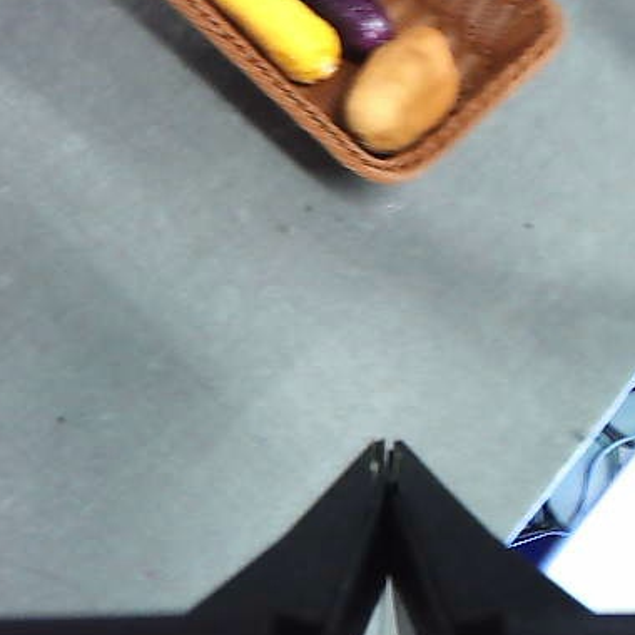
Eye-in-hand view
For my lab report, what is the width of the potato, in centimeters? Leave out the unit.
8.7
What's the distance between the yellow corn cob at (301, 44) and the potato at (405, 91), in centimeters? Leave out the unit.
8.1
